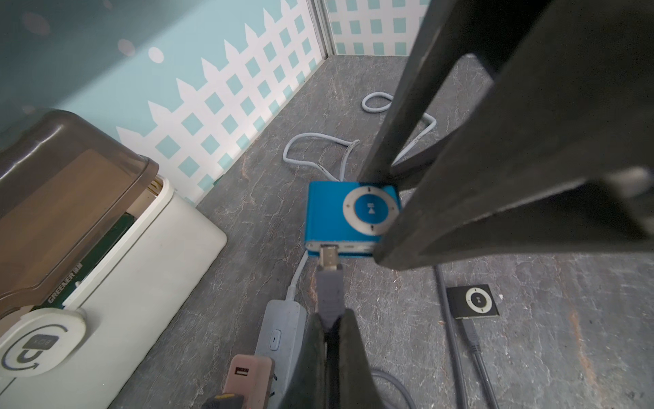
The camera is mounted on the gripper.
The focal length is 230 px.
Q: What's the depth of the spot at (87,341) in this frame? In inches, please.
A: 9.2 in
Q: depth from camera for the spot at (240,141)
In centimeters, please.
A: 53.4 cm
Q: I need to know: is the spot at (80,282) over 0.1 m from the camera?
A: yes
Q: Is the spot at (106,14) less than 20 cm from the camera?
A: no
